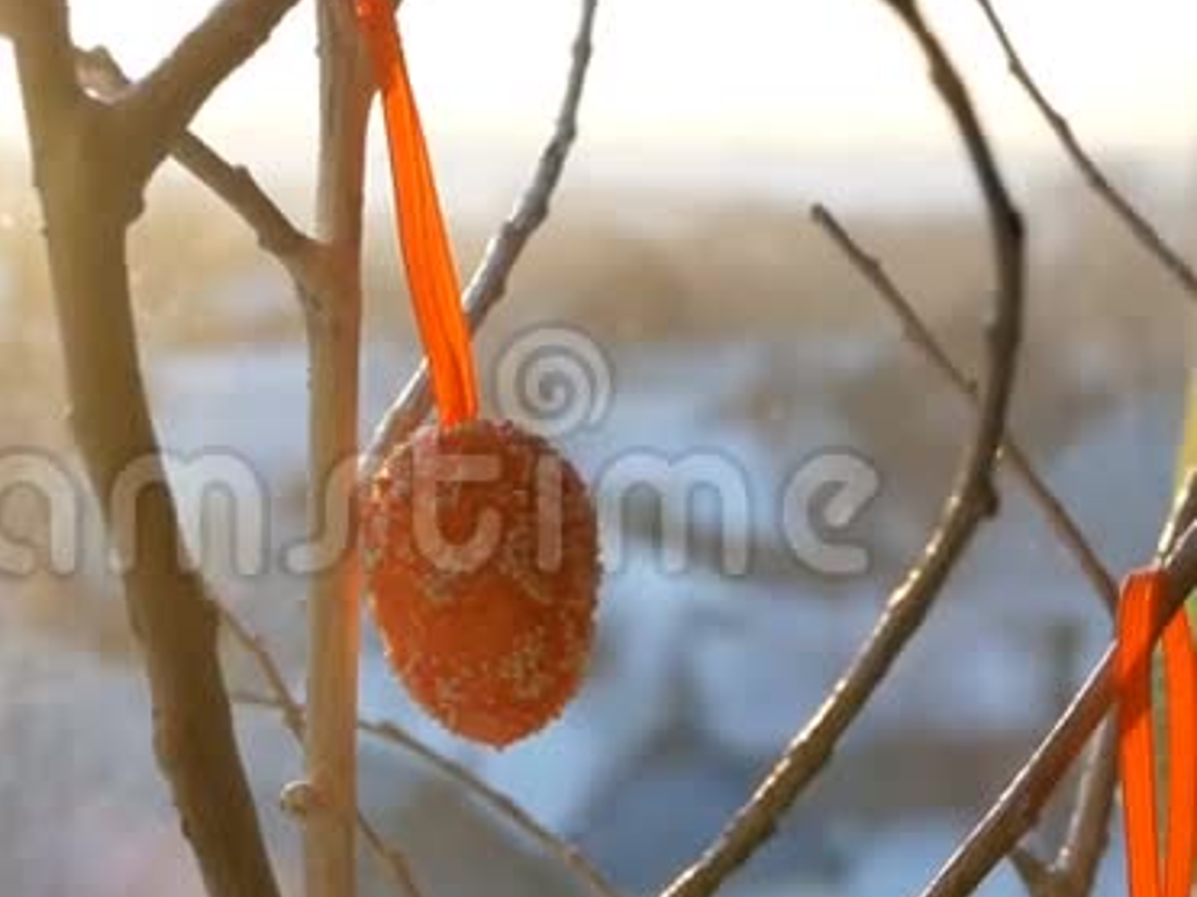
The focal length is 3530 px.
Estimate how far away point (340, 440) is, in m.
0.67
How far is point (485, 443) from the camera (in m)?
0.63
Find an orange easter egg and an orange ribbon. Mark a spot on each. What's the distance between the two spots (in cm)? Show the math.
Orange easter egg: at (482, 575), depth ≈ 62.1 cm
Orange ribbon: at (417, 217), depth ≈ 61.2 cm
Offset across the image ≈ 6.4 cm
Depth offset = 62.1 - 61.2 = 0.9 cm
Straight-line distance = √(offset across the image² + depth offset²) = √(6.4² + 0.9²) = 6.5 cm
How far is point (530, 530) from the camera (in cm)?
62.9
